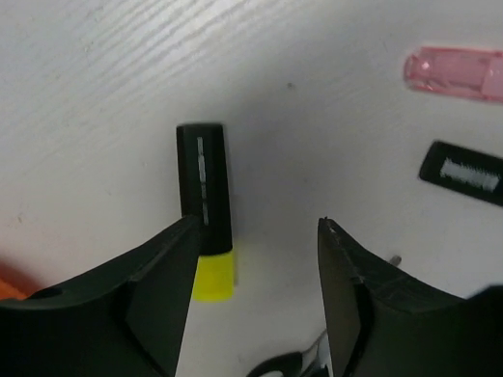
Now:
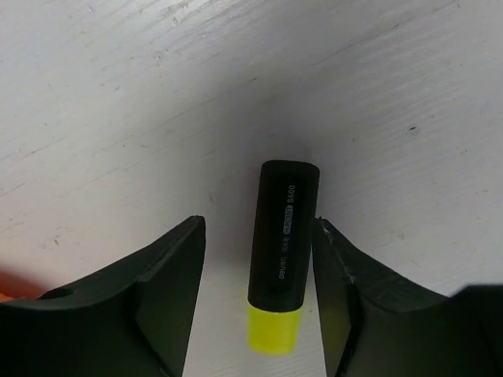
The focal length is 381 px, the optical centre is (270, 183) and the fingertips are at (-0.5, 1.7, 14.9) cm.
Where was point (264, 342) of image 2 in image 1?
[208, 291]
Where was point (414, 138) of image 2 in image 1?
[293, 92]
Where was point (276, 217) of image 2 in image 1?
[194, 169]
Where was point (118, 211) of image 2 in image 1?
[67, 185]
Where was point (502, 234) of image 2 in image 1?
[386, 168]
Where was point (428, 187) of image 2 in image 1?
[314, 132]
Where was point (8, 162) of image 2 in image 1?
out of view
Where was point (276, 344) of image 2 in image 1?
[218, 290]
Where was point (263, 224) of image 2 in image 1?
[184, 176]
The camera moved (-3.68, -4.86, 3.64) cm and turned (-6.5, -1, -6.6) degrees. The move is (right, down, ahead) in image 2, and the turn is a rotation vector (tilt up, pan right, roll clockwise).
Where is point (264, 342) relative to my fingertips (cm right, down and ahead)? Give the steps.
In image 1: (208, 291)
Lens distortion: small
Without the rotation = (208, 291) rotated by (6.5, 1, 6.6) degrees = (207, 238)
Parallax in y = 238 - 342 = -104 px
Pixels from centre = 238 - 183 = 55 px
Depth = (focal length × move down - pixels from centre × move ahead) / parallax = (381 × (-4.86) - 55 × 3.64) / (-104) = (-1851.66 - 200.2) / (-104) = -2051.86 / (-104) = 19.7 cm
Right of the camera = (x - centre x) × depth / focal length = (264 - 270) × 19.7 / 381 = -0.3 cm
Down from the camera = (y - centre y) × depth / focal length = (342 - 183) × 19.7 / 381 = 8.2 cm
Offset = (right, down, depth) - fingertips = (-0.3, 8.2, 19.7) - (-0.5, 1.7, 14.9) = (0.2, 6.5, 4.8) cm
Between the fingers? no
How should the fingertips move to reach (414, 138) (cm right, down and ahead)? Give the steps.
In image 1: (293, 92)
Lens distortion: small
Without the rotation = (293, 92) rotated by (6.5, 1, 6.6) degrees = (314, 49)
Parallax in x = 314 - 414 = -100 px
Pixels from centre = 314 - 270 = 44 px
Depth = (focal length × move right - pixels from centre × move ahead) / parallax = (381 × (-3.68) - 44 × 3.64) / (-100) = (-1402.08 - 160.16) / (-100) = -1562.24 / (-100) = 15.6 cm
Right of the camera = (x - centre x) × depth / focal length = (414 - 270) × 15.6 / 381 = 5.9 cm
Down from the camera = (y - centre y) × depth / focal length = (138 - 183) × 15.6 / 381 = -1.8 cm
Offset = (right, down, depth) - fingertips = (5.9, -1.8, 15.6) - (-0.5, 1.7, 14.9) = (6.4, -3.5, 0.7) cm
Between the fingers? no
